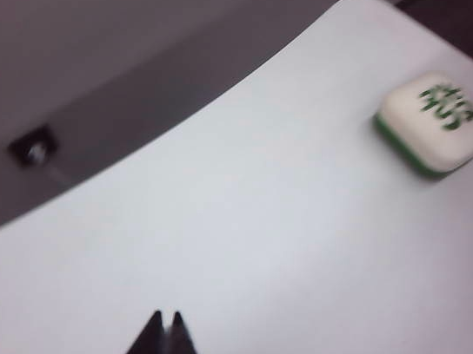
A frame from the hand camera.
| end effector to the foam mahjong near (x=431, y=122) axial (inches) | 12.6 |
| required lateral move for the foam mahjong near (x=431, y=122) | right |
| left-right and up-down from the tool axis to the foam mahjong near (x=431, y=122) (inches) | right: 9.5, down: 3.1 |
